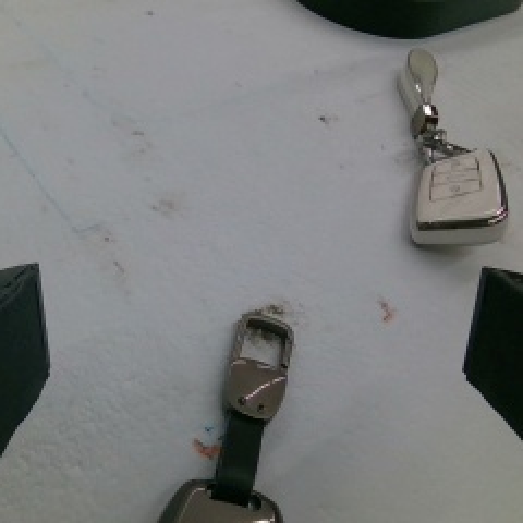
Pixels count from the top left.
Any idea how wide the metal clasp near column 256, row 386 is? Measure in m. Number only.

0.019

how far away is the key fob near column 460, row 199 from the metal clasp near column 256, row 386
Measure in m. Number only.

0.139

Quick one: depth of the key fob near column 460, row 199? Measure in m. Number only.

0.222

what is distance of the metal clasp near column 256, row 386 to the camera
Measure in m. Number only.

0.162

